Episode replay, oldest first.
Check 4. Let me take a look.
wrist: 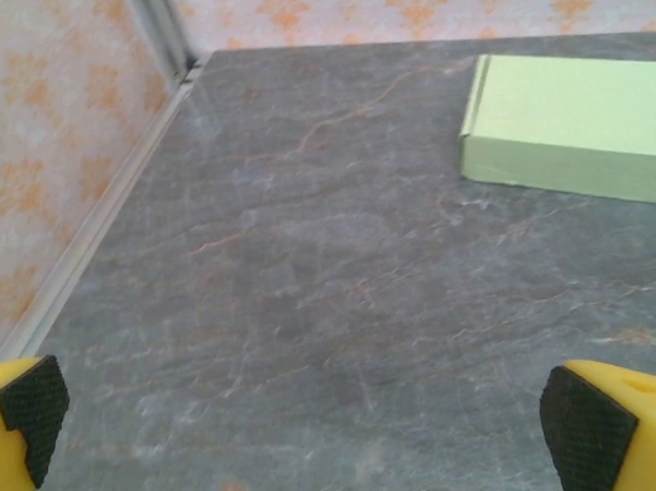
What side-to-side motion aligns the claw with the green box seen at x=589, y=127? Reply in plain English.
Measured left/right from the fingertips, the green box seen at x=589, y=127 sits 0.190 m right.
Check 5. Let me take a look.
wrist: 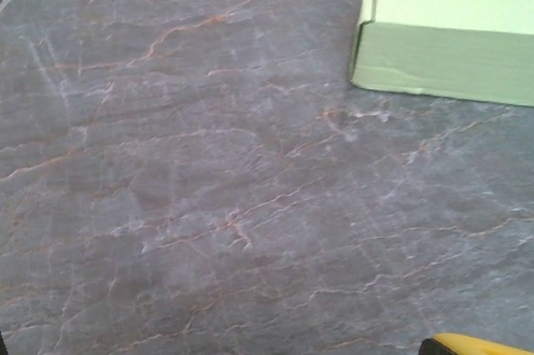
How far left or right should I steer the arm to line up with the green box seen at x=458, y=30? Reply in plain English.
To line the gripper up with the green box seen at x=458, y=30, it needs to move 0.124 m right.
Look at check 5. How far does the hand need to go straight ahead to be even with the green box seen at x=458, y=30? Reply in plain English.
Moving straight along its axis, the tool tip reaches the level of the green box seen at x=458, y=30 after 0.162 m.
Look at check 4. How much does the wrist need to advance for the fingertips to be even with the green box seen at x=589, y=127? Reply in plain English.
Projected onto the approach axis, the distance from the fingertips to the green box seen at x=589, y=127 comes to 0.253 m.
